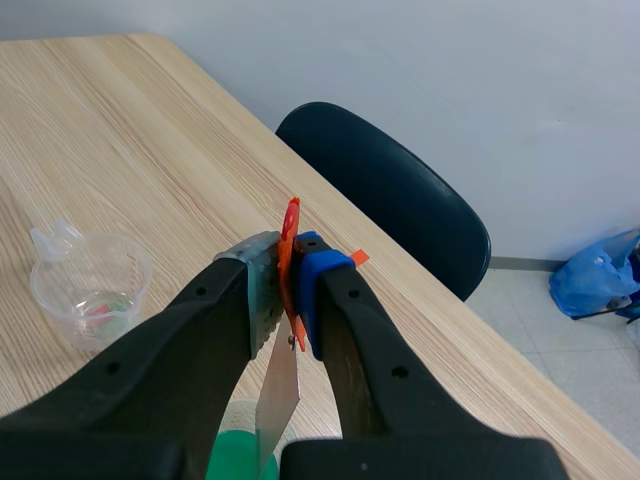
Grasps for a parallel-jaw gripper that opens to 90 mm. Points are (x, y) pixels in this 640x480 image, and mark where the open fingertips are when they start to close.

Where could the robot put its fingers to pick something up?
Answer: [[19, 261], [80, 286]]

